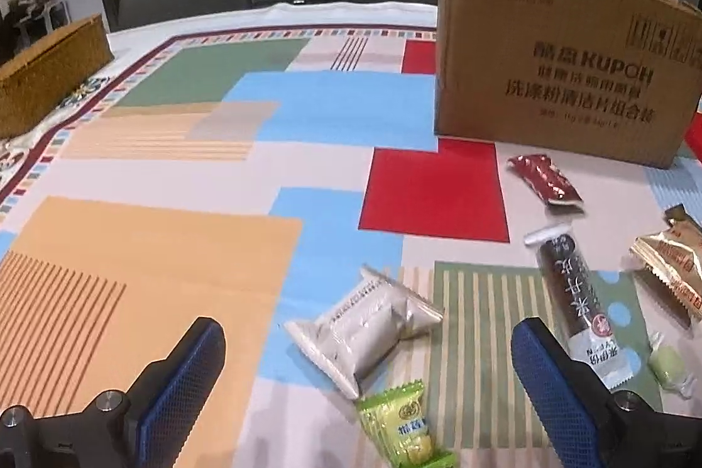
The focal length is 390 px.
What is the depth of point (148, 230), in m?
0.243
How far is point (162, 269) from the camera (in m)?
0.219
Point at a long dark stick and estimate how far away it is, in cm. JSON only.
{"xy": [574, 297], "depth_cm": 18.2}
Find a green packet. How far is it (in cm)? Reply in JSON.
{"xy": [411, 436], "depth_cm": 13.9}
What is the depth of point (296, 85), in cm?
38.9
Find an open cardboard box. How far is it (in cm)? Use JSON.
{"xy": [568, 71], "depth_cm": 24.2}
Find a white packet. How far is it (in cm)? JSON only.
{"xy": [367, 335], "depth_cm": 16.1}
